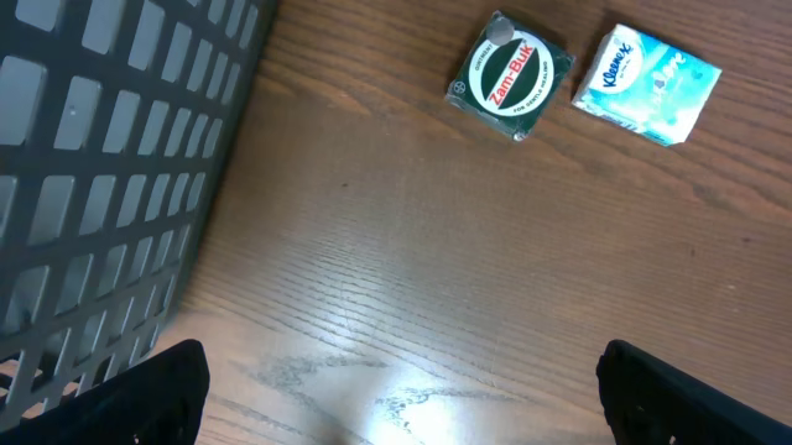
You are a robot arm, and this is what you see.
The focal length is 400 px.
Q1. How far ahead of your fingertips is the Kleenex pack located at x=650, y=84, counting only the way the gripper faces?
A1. 20.0 centimetres.

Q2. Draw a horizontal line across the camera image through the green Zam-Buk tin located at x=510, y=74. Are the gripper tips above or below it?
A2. Below.

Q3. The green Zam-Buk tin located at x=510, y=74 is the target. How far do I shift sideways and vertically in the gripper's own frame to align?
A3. 7.3 centimetres to the right / 4.4 centimetres up.

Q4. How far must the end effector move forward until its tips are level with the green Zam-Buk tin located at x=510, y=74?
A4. 20.9 centimetres.

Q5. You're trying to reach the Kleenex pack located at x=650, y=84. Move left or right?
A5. Right.

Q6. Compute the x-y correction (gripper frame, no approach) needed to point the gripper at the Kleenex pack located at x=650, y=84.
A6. 16.3 centimetres to the right / 4.0 centimetres up.

